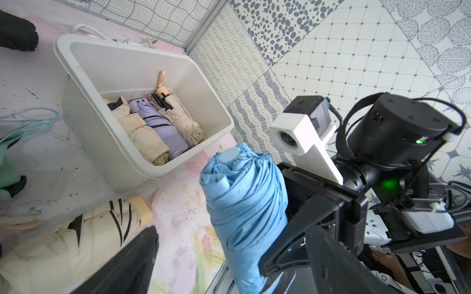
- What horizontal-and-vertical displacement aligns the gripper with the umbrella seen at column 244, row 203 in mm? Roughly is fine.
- Right: 8 millimetres; up: 1 millimetre
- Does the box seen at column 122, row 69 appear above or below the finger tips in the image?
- Above
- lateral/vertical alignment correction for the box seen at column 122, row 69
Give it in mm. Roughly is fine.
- Left: 202 millimetres; up: 65 millimetres
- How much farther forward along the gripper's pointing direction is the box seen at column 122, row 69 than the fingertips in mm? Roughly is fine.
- 267 millimetres
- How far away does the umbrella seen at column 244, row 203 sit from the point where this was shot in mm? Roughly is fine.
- 114 millimetres
